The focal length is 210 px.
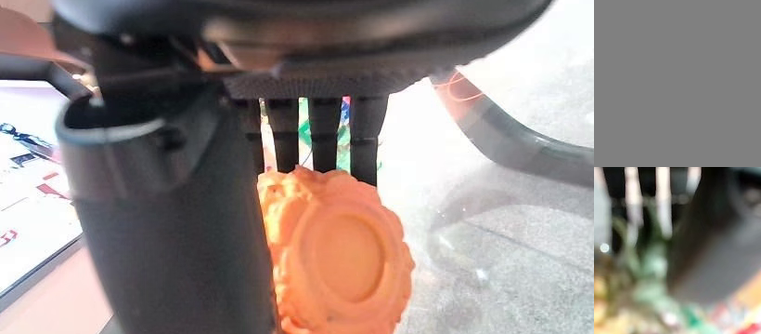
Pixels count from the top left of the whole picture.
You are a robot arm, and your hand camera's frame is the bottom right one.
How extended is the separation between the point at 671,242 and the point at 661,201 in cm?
4.2

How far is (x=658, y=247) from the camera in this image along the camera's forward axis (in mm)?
139

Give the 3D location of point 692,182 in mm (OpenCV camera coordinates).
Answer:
(9, -39, 120)

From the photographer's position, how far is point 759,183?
61 mm

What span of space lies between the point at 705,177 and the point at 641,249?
0.294ft

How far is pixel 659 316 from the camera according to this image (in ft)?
0.43

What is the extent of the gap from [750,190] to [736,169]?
0.034ft

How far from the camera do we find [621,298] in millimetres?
131

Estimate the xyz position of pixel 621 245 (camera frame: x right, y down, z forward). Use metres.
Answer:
(-0.040, -0.004, 0.148)

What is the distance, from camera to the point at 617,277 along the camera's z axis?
140 mm

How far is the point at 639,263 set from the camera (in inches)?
5.59

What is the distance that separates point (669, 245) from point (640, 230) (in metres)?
0.02

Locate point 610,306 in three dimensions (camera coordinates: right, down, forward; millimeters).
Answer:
(-40, 33, 127)

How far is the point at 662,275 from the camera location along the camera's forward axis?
0.13m

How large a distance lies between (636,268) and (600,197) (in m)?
0.54

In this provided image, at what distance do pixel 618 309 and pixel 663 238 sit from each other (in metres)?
0.05

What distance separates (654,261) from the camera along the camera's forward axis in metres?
0.14

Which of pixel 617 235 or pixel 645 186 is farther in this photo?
pixel 617 235

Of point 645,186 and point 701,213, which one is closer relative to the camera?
point 701,213

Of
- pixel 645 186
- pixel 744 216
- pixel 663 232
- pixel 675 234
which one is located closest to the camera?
pixel 744 216

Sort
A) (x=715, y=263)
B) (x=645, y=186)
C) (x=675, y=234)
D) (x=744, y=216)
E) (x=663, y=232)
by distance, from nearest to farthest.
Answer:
(x=744, y=216)
(x=715, y=263)
(x=675, y=234)
(x=645, y=186)
(x=663, y=232)

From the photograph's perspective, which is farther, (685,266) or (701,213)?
(685,266)

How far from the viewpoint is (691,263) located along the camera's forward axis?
0.08m
